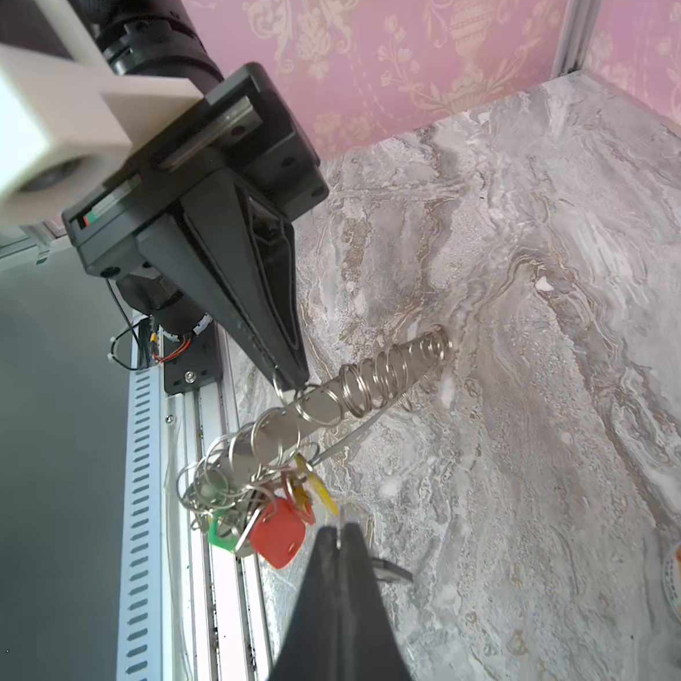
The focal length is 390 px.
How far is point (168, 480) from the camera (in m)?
0.42
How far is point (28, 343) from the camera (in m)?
0.56
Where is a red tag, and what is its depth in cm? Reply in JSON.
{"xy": [278, 534], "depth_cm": 16.8}
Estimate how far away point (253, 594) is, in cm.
34.5
